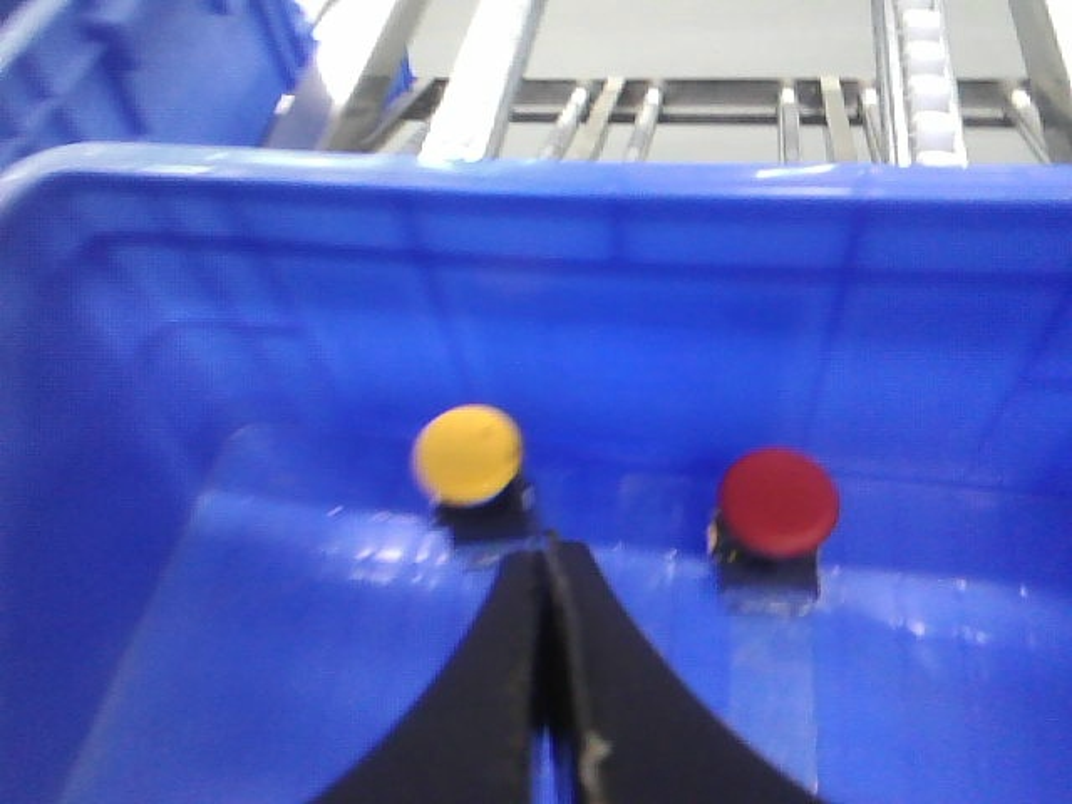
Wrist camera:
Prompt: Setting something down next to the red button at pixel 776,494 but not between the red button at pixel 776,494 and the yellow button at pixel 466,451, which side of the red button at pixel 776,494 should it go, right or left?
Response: right

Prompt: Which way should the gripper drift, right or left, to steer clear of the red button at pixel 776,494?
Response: left

